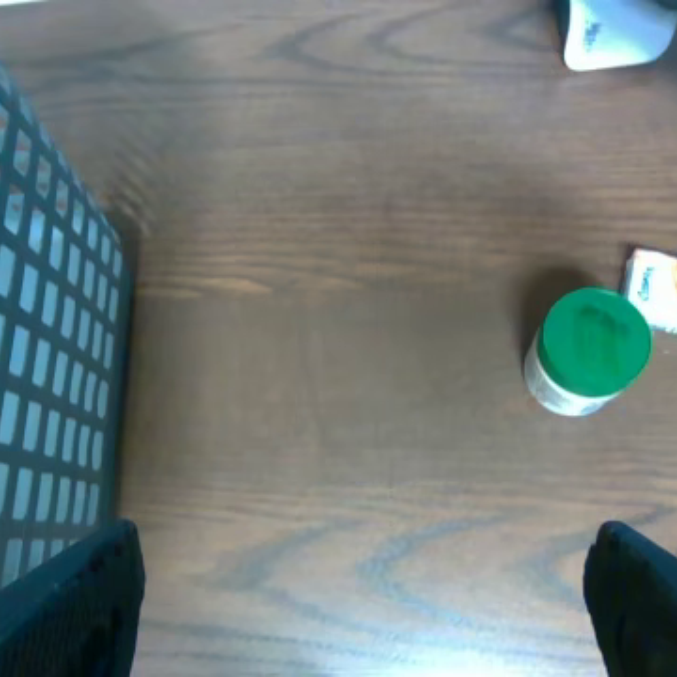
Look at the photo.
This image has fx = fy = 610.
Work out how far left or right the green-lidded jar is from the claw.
0.141 m right.
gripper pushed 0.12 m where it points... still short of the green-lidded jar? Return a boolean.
True
